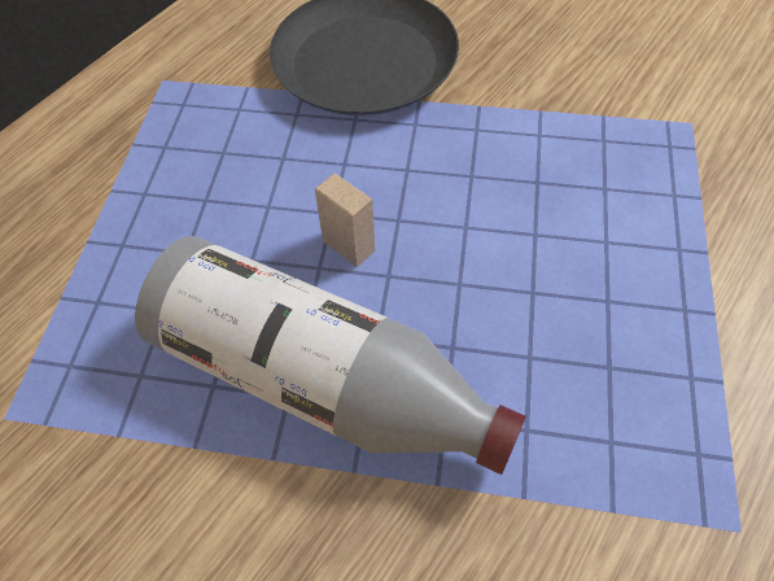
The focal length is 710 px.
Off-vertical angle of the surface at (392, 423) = 34°
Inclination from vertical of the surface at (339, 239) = 0°
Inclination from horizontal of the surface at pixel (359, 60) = 0°
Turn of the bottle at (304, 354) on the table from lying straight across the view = 26°
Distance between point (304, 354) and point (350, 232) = 3.8 inches
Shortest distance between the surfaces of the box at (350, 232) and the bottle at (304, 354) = 1.7 inches
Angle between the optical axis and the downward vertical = 32°
